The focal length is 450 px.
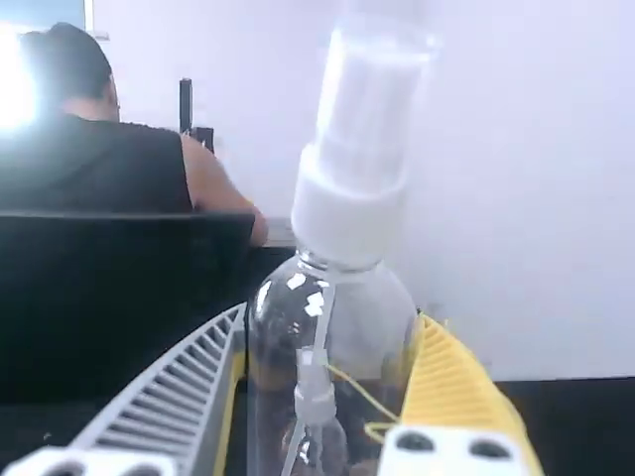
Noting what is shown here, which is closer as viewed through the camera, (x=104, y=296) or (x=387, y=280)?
(x=387, y=280)

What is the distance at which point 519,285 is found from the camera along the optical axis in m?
1.083

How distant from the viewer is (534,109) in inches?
40.88

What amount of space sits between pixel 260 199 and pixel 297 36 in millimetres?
793

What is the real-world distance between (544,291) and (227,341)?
3.462ft

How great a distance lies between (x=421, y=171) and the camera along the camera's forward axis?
1.526 metres

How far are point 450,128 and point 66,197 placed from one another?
1.074 m

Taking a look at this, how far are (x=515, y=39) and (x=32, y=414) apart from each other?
120.4 centimetres

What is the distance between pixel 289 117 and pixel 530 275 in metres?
1.425

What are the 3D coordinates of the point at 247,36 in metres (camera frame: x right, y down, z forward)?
(-0.276, -0.937, 2.158)

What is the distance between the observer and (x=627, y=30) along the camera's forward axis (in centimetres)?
81.1

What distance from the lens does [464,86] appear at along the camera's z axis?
1291 millimetres

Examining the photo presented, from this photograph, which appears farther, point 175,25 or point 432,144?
point 175,25

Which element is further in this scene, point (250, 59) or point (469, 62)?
point (250, 59)

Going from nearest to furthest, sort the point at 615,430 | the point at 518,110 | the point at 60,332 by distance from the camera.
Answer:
1. the point at 615,430
2. the point at 60,332
3. the point at 518,110

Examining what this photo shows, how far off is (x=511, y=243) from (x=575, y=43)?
0.457 metres

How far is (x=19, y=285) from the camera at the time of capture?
0.560 m

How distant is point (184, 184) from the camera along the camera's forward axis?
0.757m

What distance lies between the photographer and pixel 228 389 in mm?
104

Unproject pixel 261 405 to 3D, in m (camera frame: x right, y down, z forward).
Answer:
(-0.012, 0.045, 0.118)

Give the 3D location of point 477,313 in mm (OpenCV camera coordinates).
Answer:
(472, 222, 1241)

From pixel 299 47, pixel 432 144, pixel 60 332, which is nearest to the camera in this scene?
pixel 60 332

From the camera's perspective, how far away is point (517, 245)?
109.1cm
